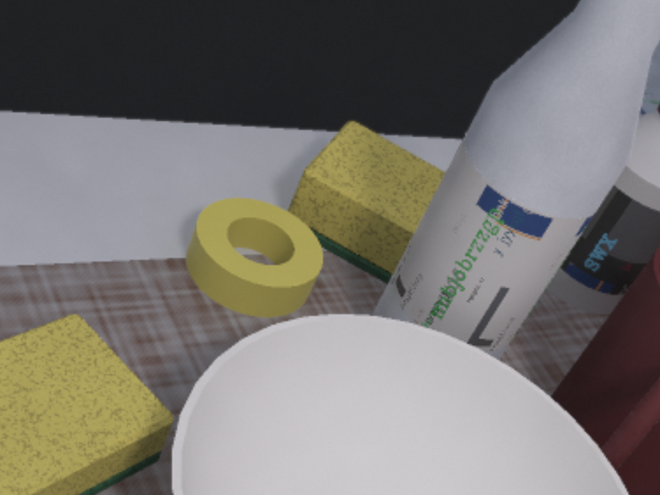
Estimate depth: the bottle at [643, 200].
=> 51.8 cm.
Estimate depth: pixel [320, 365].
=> 40.7 cm.
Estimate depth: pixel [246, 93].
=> 85.0 cm.
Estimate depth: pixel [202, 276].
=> 46.7 cm.
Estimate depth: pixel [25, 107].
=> 78.2 cm.
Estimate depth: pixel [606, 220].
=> 53.2 cm.
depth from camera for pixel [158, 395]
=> 41.5 cm.
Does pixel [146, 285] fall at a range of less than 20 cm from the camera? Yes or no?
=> No.
